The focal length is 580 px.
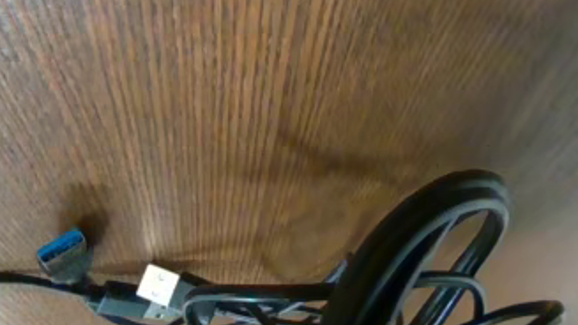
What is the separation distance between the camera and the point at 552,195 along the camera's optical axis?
22.2cm

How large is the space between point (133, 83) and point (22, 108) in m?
0.023

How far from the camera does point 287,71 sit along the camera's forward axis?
0.124 metres

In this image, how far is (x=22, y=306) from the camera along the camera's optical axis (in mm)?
227

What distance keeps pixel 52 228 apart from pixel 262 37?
0.318ft

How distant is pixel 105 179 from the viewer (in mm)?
152

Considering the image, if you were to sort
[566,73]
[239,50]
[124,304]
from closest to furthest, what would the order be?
[239,50]
[566,73]
[124,304]

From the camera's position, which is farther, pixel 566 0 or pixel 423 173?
pixel 423 173

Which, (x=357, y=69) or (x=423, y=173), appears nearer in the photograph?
(x=357, y=69)

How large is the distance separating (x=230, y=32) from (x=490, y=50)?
60mm

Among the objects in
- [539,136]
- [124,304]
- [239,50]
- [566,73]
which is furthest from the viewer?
[124,304]

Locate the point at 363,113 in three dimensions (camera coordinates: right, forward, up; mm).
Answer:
(19, 145, 12)

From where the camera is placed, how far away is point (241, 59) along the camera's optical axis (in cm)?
11.8

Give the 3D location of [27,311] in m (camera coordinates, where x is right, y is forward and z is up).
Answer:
(-0.105, 0.235, -0.060)

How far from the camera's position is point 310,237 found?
0.707ft

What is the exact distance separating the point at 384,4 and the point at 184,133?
0.057 metres

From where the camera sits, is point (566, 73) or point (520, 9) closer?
point (520, 9)

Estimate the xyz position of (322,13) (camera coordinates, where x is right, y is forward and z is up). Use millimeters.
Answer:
(7, 111, 28)

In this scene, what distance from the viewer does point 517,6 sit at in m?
0.118

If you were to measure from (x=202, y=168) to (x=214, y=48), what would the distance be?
0.160ft

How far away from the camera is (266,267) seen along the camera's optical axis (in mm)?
238

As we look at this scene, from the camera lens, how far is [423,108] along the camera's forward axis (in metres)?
0.147

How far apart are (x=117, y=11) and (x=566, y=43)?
0.328 feet
